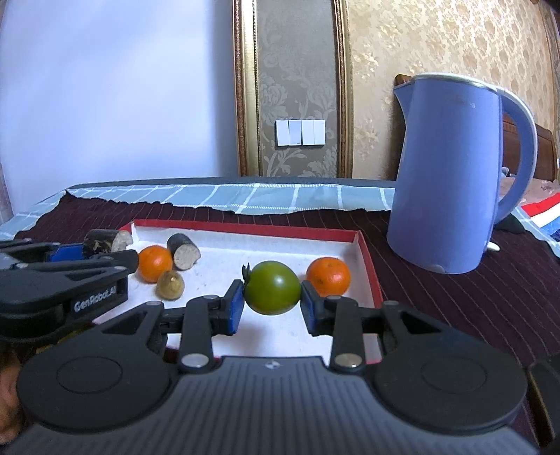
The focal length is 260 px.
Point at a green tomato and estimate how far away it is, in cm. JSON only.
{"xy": [272, 292], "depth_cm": 12.9}
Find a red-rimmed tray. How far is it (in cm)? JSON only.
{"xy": [368, 259], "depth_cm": 25.0}
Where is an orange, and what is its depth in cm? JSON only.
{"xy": [154, 263], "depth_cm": 26.0}
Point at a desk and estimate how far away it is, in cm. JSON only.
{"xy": [455, 300], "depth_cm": 21.5}
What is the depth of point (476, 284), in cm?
23.1
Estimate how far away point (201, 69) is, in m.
0.818
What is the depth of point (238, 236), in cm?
32.8
